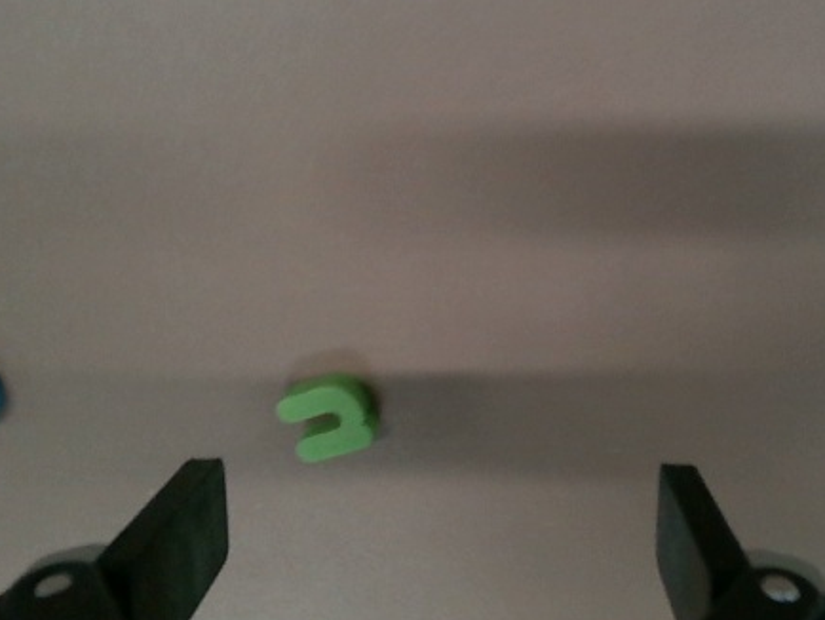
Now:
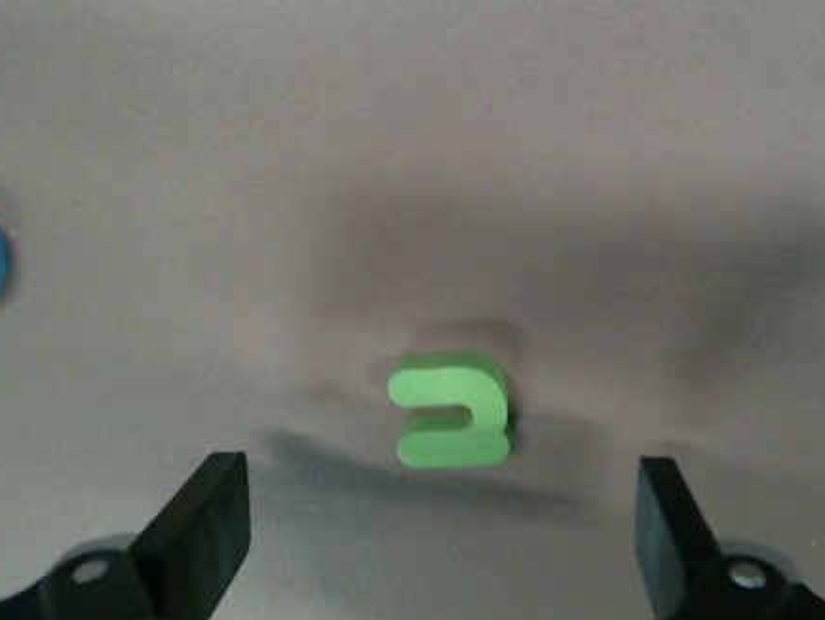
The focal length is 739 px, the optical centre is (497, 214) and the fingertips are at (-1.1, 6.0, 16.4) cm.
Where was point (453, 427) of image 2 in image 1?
[330, 429]
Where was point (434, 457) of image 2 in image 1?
[324, 452]
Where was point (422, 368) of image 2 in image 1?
[295, 394]
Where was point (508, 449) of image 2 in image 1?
[372, 436]
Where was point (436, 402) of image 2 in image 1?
[311, 414]
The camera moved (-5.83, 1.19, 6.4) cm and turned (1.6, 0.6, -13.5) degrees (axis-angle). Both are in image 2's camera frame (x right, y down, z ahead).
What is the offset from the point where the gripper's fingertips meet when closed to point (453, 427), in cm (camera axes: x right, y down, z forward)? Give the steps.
Same point in image 1: (330, 429)
Lens distortion: small
Corrected for the turn = (330, 429) rotated by (-1.6, -0.6, 13.5) degrees = (272, 406)
Shift in x = 272 - 453 = -181 px
Pixels from centre = 272 - 497 = -225 px
Depth = (focal length * move right - pixels from centre * move ahead) / shift = (739 * (-5.83) - (-225) * 6.4) / (-181) = (-4308.37 - (-1440)) / (-181) = -2868.37 / (-181) = 15.8 cm
Right of the camera = (x - centre x) * depth / focal length = (453 - 497) * 15.8 / 739 = -0.9 cm
Down from the camera = (y - centre y) * depth / focal length = (427 - 214) * 15.8 / 739 = 4.6 cm
From the fingertips = (right, down, depth) - fingertips = (-0.9, 4.6, 15.8) - (-1.1, 6.0, 16.4) = (0.2, -1.4, -0.6) cm
Would closing now pinch that exact spot? maybe
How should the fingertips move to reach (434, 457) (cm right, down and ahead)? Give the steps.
Same point in image 1: (324, 452)
Lens distortion: small
Corrected for the turn = (324, 452) rotated by (-1.6, -0.6, 13.5) degrees = (260, 427)
Shift in x = 260 - 434 = -174 px
Pixels from centre = 260 - 497 = -237 px
Depth = (focal length * move right - pixels from centre * move ahead) / shift = (739 * (-5.83) - (-237) * 6.4) / (-174) = (-4308.37 - (-1516.8)) / (-174) = -2791.57 / (-174) = 16.0 cm
Right of the camera = (x - centre x) * depth / focal length = (434 - 497) * 16.0 / 739 = -1.4 cm
Down from the camera = (y - centre y) * depth / focal length = (457 - 214) * 16.0 / 739 = 5.3 cm
From the fingertips = (right, down, depth) - fingertips = (-1.4, 5.3, 16.0) - (-1.1, 6.0, 16.4) = (-0.3, -0.7, -0.4) cm
Would closing now pinch that exact spot? yes
